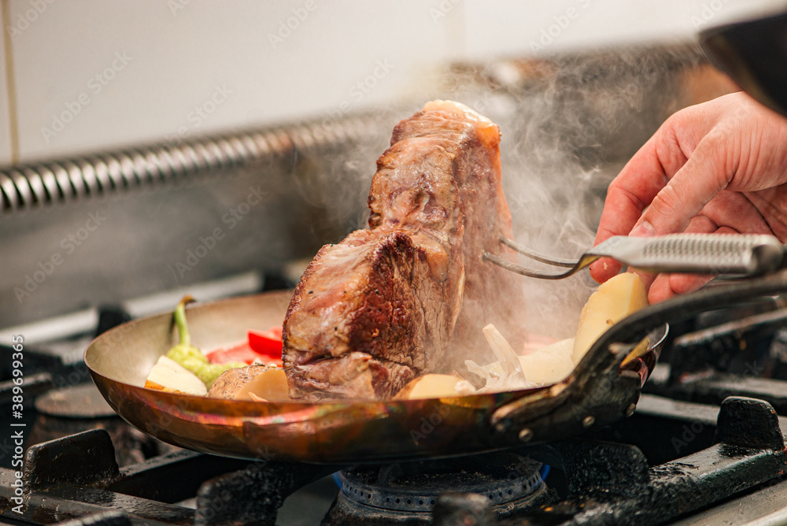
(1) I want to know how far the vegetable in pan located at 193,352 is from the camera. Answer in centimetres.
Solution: 57.9 cm
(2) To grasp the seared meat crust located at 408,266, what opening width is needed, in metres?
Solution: 0.094 m
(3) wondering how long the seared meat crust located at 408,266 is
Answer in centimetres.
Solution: 15.4 cm
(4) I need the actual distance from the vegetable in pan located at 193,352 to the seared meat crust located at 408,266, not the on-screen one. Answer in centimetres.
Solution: 15.4 cm
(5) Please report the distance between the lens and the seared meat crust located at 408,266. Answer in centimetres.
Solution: 49.3 cm
